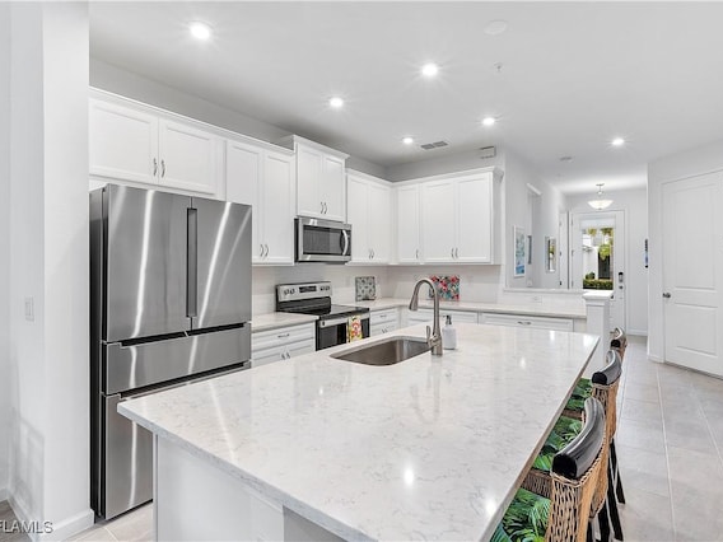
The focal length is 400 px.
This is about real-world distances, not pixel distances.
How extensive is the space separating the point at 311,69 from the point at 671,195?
5039 mm

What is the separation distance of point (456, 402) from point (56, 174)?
7.10 ft

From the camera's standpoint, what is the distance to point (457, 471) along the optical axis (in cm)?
84

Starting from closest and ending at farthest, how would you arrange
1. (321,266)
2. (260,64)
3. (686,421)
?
(260,64) < (686,421) < (321,266)

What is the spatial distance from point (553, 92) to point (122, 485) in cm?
402

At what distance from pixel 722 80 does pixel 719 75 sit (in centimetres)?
13

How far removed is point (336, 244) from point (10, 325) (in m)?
2.62

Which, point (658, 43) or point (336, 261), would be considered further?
point (336, 261)

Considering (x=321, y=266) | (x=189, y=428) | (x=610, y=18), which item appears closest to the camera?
(x=189, y=428)

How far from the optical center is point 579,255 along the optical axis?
26.8 feet

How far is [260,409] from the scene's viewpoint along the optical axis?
1.22m

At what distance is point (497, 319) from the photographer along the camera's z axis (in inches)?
163

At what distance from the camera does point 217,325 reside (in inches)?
102

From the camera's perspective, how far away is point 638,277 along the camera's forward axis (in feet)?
24.9

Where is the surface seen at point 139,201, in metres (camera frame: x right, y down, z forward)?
(-1.22, -0.38, 2.21)

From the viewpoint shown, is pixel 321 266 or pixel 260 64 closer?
pixel 260 64

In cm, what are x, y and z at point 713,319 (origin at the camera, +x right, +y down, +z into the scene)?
(423, 59, 464)

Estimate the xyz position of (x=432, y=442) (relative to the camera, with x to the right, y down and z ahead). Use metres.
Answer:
(0.18, 0.43, 0.98)

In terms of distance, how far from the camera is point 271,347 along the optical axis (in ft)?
10.2

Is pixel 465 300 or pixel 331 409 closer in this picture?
pixel 331 409

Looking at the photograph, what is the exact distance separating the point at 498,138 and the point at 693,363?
3776 millimetres

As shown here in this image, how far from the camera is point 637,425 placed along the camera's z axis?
128 inches

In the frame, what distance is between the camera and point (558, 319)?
12.3 feet
